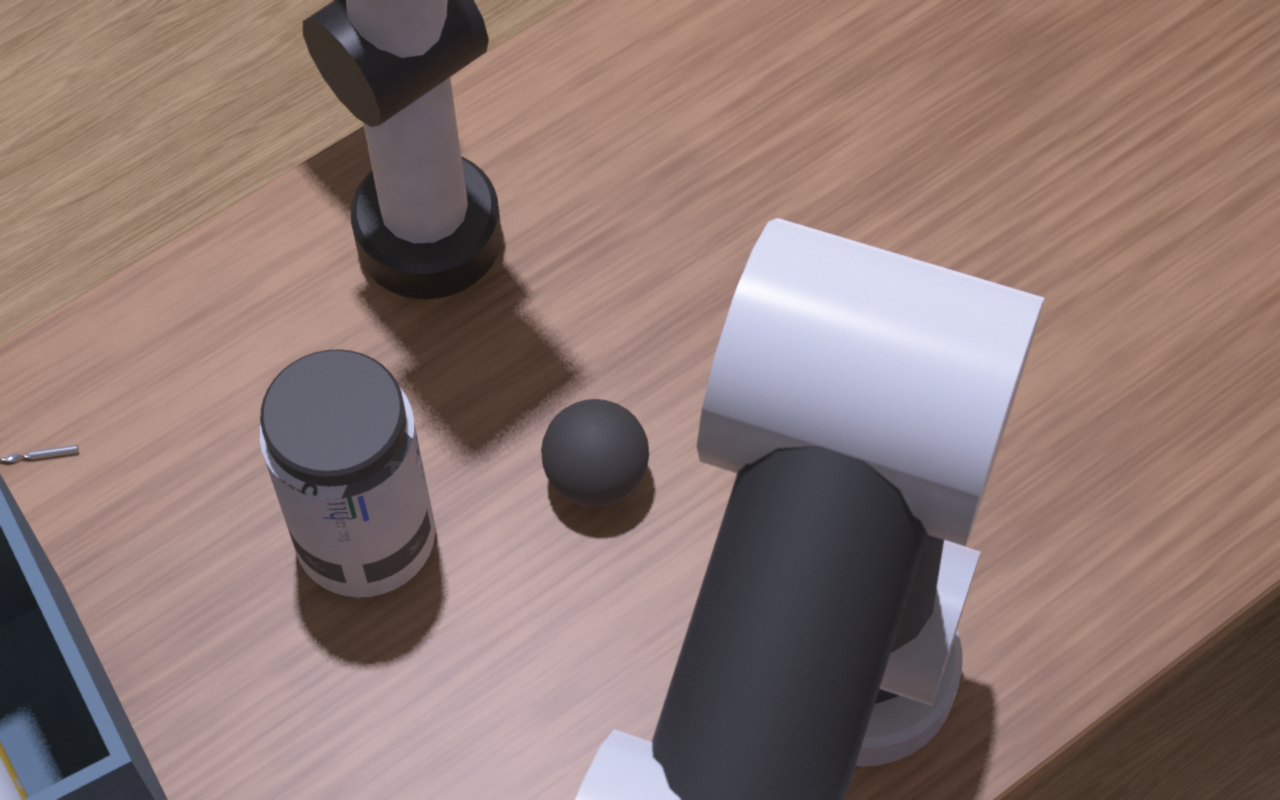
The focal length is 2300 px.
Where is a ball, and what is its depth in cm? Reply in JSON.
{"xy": [595, 452], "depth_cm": 117.7}
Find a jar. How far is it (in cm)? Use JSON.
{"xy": [348, 472], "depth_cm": 107.6}
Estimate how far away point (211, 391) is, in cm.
125.7
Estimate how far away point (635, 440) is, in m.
1.188
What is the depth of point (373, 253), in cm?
126.0
